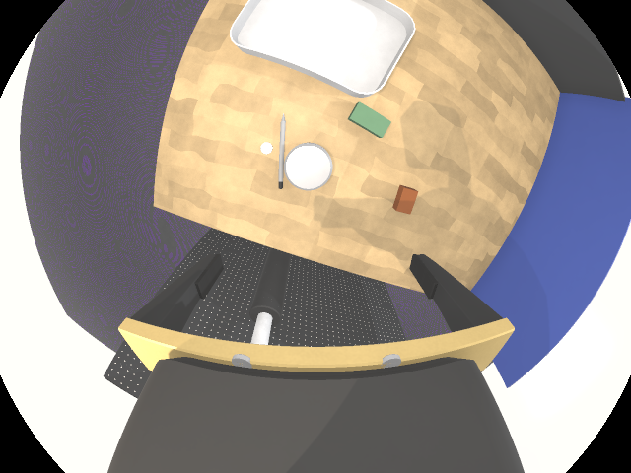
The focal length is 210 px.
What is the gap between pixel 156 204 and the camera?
412mm

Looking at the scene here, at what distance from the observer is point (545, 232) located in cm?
32.7

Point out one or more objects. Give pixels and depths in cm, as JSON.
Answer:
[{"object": "coin", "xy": [266, 148], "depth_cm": 36.7}, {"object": "can", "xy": [308, 167], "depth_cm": 35.4}, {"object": "block", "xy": [369, 119], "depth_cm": 32.2}, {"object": "tray", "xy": [327, 38], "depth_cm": 26.8}]

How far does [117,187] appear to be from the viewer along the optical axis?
3.737 feet

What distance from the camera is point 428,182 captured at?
398 mm

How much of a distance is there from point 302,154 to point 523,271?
24.67 inches

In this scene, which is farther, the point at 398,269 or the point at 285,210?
the point at 398,269

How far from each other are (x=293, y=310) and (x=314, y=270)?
0.975ft

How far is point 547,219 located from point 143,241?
2276 millimetres

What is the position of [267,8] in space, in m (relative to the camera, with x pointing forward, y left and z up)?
(0.229, 0.089, 0.427)

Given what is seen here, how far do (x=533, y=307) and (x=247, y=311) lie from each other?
84.3 cm

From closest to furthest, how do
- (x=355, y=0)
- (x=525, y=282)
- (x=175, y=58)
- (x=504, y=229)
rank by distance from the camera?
(x=355, y=0), (x=525, y=282), (x=504, y=229), (x=175, y=58)

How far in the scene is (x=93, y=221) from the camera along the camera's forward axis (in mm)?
1257

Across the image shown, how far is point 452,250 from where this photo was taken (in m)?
0.48

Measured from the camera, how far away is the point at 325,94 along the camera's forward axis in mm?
323

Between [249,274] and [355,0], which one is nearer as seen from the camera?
[355,0]

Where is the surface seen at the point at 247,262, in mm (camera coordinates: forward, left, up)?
(873, 286, -111)

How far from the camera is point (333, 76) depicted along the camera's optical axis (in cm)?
30.4
